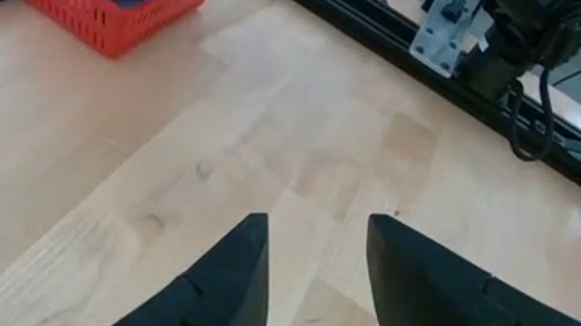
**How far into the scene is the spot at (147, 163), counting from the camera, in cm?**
Looks like 31.7cm.

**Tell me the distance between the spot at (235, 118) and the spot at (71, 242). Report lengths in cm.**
My estimate is 15.5cm.

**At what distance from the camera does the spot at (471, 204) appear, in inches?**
Its depth is about 16.7in.

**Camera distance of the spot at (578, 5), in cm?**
Estimated at 43.5cm.

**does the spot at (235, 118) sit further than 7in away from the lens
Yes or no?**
yes

